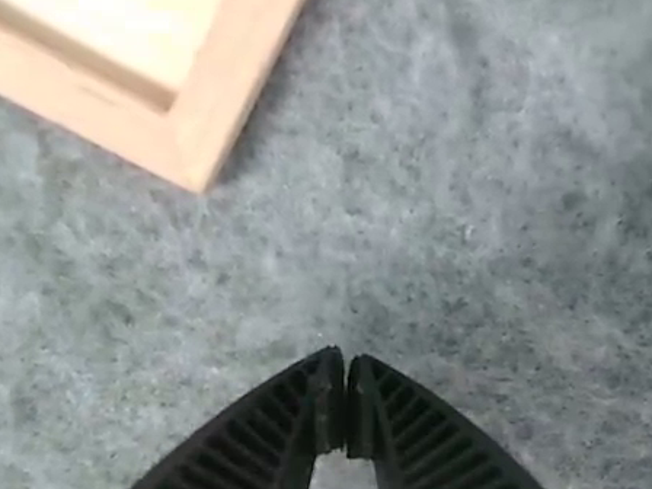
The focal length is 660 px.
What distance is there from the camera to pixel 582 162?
126mm

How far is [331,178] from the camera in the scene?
126 mm

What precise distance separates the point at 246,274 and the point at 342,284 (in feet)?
0.06

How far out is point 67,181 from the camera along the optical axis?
126 millimetres

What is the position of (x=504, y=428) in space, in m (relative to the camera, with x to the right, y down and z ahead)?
(0.037, 0.039, 0.135)

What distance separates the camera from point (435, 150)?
0.12m

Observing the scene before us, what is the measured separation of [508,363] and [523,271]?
0.063ft

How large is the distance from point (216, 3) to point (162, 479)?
0.251 feet

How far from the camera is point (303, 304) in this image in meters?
0.13

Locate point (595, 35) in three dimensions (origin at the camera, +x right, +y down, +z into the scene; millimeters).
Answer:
(51, -39, 122)

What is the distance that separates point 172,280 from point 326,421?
0.137 feet

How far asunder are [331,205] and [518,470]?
5.9 centimetres

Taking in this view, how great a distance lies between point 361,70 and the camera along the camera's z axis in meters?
0.12

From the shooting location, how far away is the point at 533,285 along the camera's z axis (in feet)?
0.43

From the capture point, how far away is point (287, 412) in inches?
4.29

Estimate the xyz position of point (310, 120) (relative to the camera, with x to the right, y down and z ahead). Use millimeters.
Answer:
(-3, -23, 124)

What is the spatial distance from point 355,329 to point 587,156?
0.06 metres

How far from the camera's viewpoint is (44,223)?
127 mm
